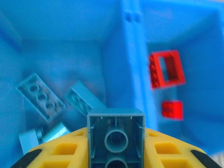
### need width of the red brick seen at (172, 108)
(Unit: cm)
4 centimeters

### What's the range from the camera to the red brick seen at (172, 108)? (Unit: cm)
25 centimeters

